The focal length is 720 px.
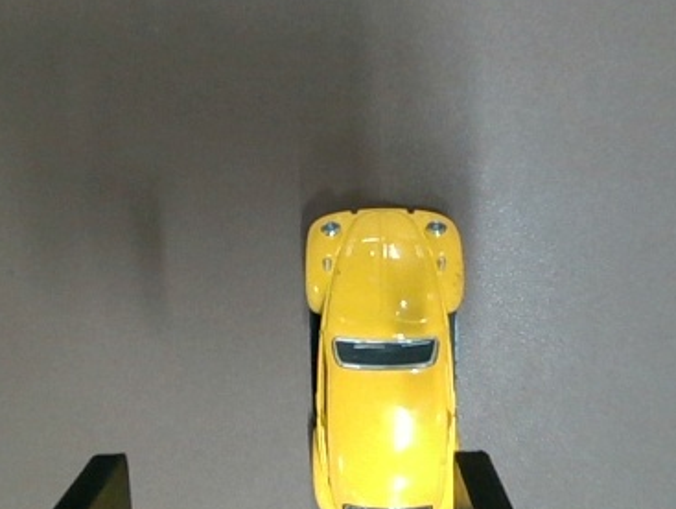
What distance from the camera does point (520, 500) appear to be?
0.769ft

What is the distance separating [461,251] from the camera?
0.206m

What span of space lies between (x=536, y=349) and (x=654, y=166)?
6.6 cm

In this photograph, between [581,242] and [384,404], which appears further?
[581,242]

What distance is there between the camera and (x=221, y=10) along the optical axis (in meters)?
0.208

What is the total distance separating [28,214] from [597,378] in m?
0.186

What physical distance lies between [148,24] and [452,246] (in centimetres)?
11.1

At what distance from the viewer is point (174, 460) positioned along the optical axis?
0.776 feet

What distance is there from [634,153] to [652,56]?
29mm

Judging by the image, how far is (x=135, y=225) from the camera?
0.222 metres

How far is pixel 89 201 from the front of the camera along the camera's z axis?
0.725ft

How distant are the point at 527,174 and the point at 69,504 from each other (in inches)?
5.95

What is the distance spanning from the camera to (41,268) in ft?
0.741

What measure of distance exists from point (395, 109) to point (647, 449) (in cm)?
13.4

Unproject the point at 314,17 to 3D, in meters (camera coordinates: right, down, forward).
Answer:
(-0.007, -0.070, 0.207)

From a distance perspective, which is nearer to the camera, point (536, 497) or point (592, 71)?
point (592, 71)

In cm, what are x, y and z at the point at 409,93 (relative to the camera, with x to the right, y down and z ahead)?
(2.1, -4.8, 21.1)

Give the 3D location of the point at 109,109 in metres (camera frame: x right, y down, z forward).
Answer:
(-0.070, -0.044, 0.215)

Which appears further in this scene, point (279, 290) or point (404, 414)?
point (279, 290)

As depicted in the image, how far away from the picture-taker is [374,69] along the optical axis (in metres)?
0.210

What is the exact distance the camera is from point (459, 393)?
0.749 feet
